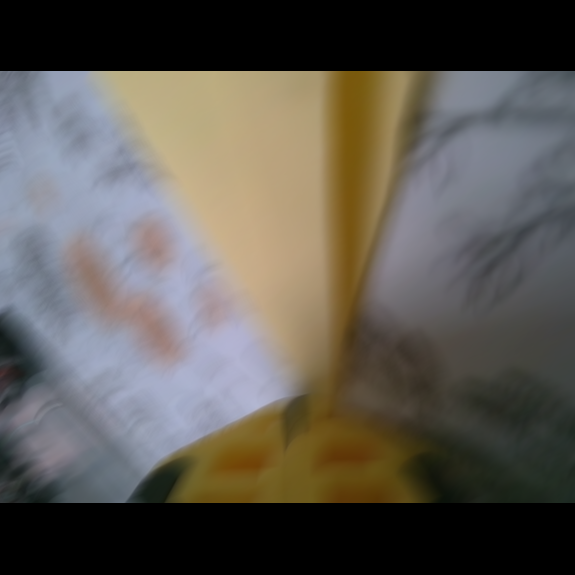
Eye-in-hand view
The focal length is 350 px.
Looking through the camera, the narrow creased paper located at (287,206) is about 68 millimeters away.
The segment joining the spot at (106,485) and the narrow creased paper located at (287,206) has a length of 340 millimeters.
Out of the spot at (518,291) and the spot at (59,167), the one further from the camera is the spot at (59,167).
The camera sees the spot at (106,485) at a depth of 302 millimeters.
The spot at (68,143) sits 113 millimeters from the camera.
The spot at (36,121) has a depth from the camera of 121 millimeters.
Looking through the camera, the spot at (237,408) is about 114 millimeters away.
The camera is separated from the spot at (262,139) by 66 millimeters.
